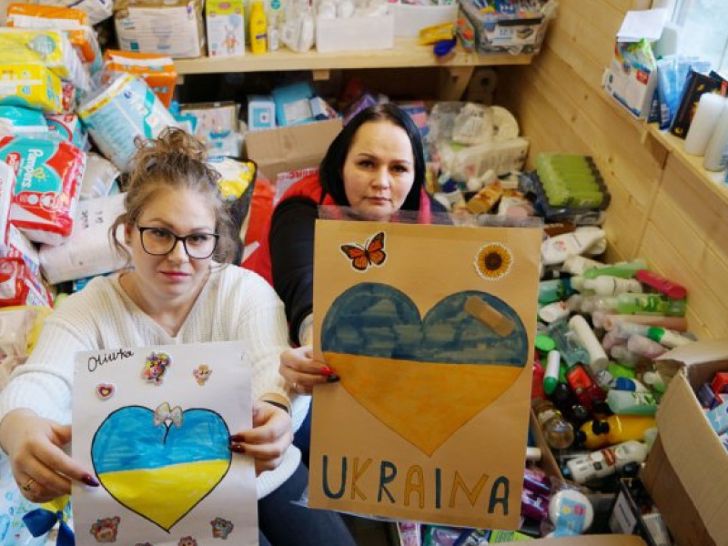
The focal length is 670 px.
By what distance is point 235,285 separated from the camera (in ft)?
3.81

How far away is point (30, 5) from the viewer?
241cm

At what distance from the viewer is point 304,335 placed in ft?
3.77

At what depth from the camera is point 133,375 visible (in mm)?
812

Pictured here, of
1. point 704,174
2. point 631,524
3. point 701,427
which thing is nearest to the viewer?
point 701,427

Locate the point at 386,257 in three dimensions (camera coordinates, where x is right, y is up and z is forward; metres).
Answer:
(0.03, 0.02, 0.83)

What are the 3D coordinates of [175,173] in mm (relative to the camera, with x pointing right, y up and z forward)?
(-303, 160, 1047)

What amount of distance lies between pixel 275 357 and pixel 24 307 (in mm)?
938

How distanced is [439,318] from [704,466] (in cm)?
61

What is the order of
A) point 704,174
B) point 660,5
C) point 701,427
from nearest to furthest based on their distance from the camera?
point 701,427
point 704,174
point 660,5

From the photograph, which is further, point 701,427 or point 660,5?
point 660,5

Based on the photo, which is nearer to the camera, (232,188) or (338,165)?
(338,165)

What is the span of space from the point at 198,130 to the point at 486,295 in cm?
231

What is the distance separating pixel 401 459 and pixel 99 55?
2.27 m

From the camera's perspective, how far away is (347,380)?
33.7 inches

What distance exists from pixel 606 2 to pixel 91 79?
1863 millimetres

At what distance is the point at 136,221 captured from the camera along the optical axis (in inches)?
41.0

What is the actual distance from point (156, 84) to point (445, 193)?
1237 mm

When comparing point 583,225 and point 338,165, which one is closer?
point 338,165

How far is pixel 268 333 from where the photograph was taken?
1.12 metres

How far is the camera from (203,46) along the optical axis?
2.79 meters

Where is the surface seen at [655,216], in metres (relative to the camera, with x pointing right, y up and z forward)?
(0.87, 0.17, 2.07)

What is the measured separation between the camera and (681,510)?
1.29 m
